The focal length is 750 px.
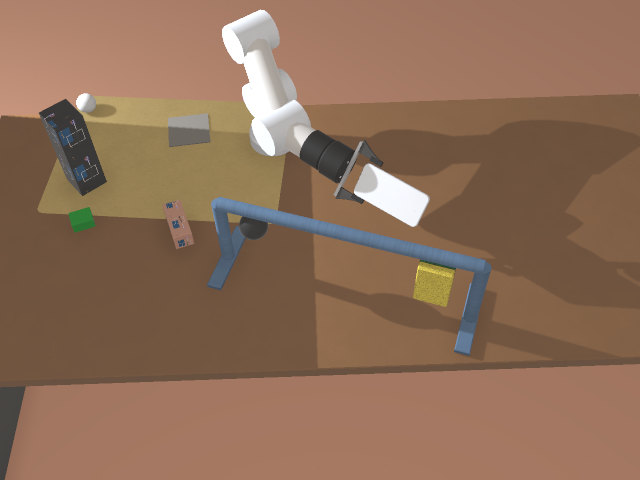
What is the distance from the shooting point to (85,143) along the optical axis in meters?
1.596

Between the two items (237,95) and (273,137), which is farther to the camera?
(237,95)

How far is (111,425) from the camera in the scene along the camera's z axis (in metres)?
2.053

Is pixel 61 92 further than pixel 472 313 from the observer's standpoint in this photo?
Yes

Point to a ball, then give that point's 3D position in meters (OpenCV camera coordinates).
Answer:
[252, 228], at (-0.128, -0.022, 1.422)

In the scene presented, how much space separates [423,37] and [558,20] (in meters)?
0.575

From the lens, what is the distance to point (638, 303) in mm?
1490

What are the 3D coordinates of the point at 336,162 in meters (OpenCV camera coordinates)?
(0.032, -0.151, 1.459)

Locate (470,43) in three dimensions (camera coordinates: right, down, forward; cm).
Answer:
(60.7, -79.3, 301.7)

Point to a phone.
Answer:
[391,195]

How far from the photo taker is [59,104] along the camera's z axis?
1.565 metres

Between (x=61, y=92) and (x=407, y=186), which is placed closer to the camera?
(x=407, y=186)

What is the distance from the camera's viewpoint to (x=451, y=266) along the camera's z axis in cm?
133.6

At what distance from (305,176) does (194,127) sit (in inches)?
12.37

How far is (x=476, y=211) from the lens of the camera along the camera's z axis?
164.0cm

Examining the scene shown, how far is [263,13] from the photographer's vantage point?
1575 millimetres

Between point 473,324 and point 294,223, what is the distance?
1.321 feet

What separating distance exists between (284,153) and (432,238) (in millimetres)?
409

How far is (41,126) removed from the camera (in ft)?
5.987
